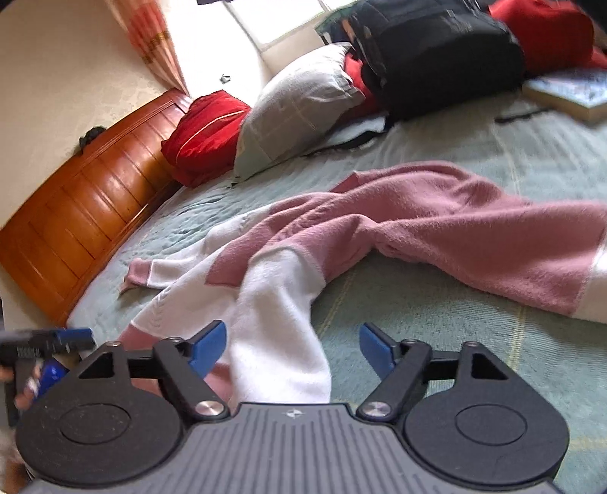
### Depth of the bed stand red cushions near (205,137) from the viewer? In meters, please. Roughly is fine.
1.11 m

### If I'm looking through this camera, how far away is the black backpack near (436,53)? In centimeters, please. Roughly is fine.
33 cm

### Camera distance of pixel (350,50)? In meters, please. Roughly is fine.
0.92 m

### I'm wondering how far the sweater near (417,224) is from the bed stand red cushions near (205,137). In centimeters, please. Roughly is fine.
114 cm

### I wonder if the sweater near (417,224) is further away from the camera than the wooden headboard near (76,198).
no

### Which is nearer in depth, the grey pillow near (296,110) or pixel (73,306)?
the grey pillow near (296,110)

